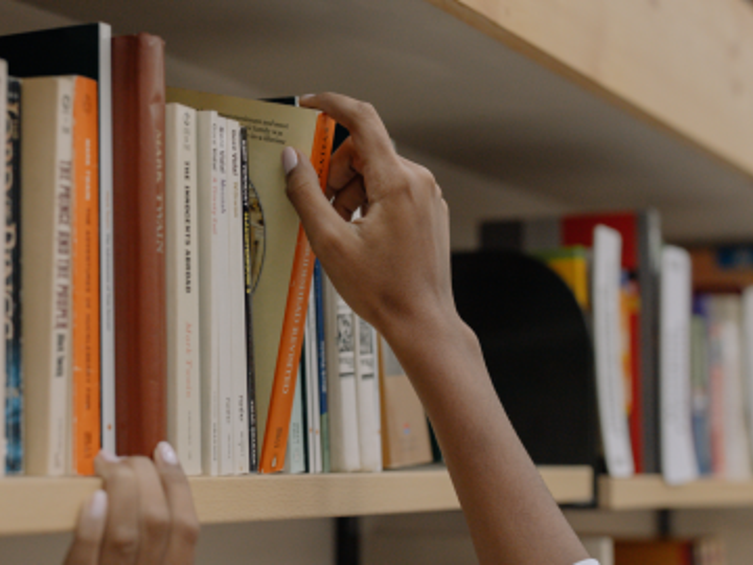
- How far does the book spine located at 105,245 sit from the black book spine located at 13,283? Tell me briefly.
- Close to 60 millimetres.
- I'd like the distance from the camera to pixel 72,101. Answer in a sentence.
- I'd estimate 736 millimetres.
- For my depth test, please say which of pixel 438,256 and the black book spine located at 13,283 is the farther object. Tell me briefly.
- Pixel 438,256, I'd say.
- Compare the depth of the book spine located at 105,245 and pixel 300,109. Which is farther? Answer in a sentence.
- The farther one is pixel 300,109.
